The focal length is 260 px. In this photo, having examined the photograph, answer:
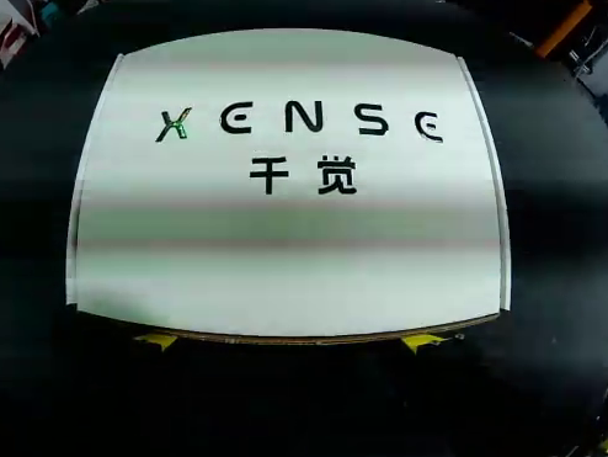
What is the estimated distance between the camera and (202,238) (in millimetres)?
81

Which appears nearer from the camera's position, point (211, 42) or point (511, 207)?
point (211, 42)

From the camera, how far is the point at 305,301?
8.0 cm

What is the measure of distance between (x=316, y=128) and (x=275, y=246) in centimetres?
4.4

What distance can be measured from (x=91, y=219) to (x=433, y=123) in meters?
0.15

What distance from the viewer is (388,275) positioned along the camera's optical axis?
8.3cm

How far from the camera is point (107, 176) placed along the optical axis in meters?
0.08

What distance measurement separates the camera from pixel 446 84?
97 millimetres

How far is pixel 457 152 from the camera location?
0.09m

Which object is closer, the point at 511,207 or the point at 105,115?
the point at 105,115

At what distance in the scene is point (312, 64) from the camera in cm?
9.3

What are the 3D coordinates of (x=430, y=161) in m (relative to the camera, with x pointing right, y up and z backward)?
(0.048, 0.025, -0.089)

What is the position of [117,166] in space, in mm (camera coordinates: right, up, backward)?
(-74, 25, -83)

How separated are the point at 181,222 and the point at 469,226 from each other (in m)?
0.11

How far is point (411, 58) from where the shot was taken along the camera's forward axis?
0.10 meters

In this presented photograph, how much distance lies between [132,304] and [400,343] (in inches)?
3.99

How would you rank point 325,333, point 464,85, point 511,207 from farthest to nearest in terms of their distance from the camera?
1. point 511,207
2. point 464,85
3. point 325,333

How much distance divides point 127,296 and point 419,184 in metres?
0.11

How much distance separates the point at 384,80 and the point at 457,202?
5.8 centimetres

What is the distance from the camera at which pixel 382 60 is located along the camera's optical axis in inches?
3.77

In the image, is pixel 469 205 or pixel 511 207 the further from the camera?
pixel 511 207

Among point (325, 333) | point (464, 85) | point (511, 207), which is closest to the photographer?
point (325, 333)

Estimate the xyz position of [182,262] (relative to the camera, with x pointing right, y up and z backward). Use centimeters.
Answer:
(-4.0, -1.1, -8.0)
